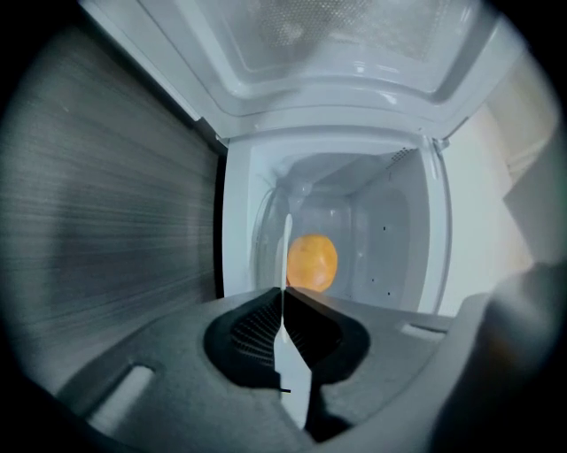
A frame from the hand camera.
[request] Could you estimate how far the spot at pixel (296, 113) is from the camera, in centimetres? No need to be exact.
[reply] 9 cm
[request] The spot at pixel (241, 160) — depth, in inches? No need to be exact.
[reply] 5 in
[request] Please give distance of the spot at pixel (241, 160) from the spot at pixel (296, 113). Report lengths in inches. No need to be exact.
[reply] 3 in
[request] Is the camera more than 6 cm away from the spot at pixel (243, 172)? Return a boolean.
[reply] True
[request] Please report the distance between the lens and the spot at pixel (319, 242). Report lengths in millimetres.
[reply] 144 mm
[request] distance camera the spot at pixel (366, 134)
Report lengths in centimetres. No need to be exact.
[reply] 10 cm
